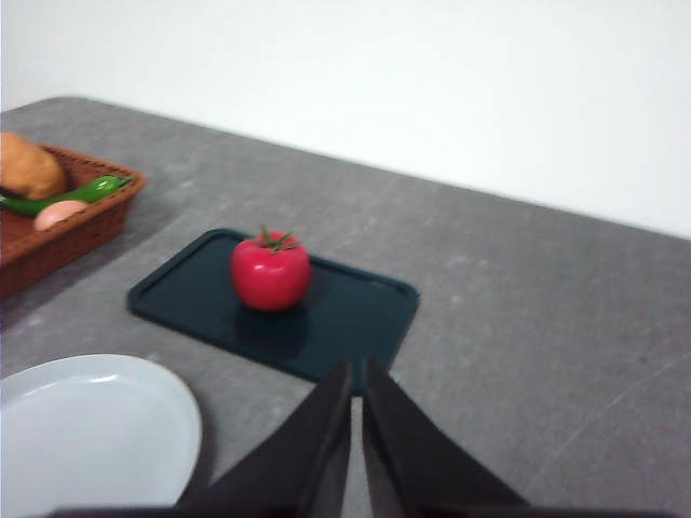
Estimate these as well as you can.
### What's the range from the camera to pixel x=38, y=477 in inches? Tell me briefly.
Roughly 12.9 inches.

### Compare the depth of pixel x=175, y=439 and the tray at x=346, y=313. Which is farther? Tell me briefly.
The tray at x=346, y=313, by depth.

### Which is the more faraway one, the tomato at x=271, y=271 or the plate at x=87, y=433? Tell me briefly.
Probably the tomato.

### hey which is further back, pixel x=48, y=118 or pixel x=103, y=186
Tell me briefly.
Pixel x=48, y=118.

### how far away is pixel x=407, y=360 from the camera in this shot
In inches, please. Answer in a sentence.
Pixel x=407, y=360 sits about 17.8 inches away.

